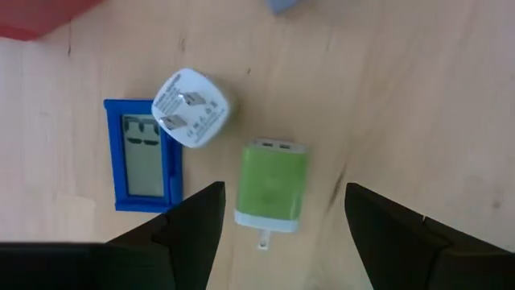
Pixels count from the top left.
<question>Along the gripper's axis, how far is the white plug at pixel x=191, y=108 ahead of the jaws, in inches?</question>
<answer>0.5 in or so.</answer>
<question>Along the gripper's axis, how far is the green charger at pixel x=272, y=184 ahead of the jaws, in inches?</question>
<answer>0.6 in or so.</answer>
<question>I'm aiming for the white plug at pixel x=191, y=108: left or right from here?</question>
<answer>Left.</answer>
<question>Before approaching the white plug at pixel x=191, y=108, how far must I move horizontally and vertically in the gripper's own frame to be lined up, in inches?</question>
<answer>Go 1.6 in left and 1.3 in up.</answer>
